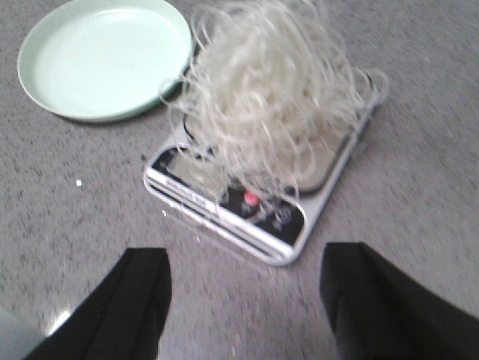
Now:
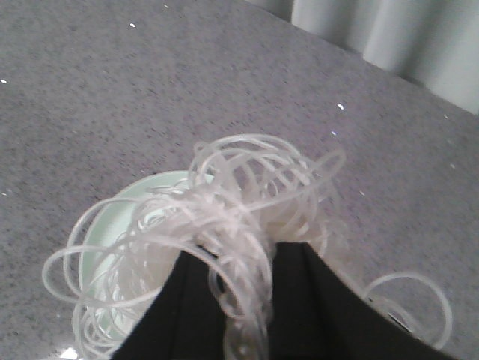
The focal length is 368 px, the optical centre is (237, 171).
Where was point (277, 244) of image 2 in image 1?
on the gripper
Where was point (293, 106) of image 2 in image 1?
out of view
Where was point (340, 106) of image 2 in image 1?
out of view
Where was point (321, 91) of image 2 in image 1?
out of view
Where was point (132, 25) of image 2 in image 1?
out of view
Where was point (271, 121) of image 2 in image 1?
out of view
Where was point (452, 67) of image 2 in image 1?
out of view
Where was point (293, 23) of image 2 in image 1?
out of view
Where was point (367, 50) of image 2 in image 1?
out of view
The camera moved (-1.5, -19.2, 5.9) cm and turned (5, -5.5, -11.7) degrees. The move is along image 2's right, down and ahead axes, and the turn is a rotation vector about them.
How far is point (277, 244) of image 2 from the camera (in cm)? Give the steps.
Match in image 1: it moves with the camera, so can't triangulate
Depth by eye ≈ 10.9 cm
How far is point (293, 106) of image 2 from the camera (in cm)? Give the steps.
Match in image 1: out of view, so can't triangulate
Depth by eye ≈ 49.6 cm
